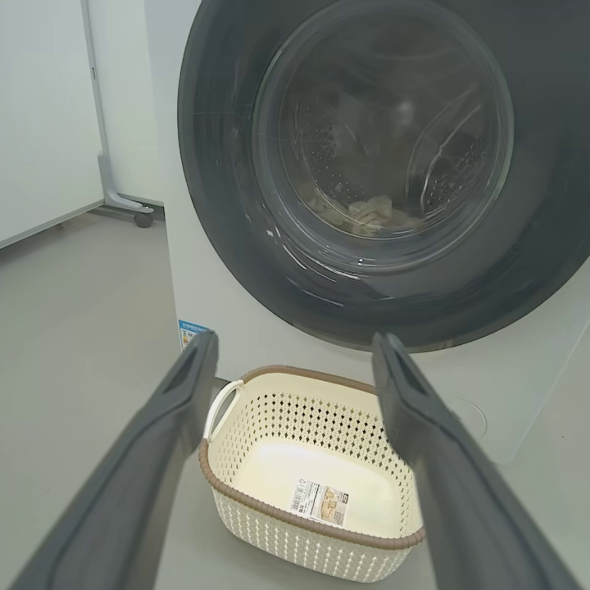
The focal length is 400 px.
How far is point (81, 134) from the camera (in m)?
1.305
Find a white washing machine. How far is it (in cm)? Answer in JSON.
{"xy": [410, 140], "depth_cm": 48.0}
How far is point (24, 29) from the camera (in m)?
1.033
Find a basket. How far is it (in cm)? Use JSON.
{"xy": [307, 474], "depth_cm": 60.9}
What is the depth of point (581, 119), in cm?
33.9
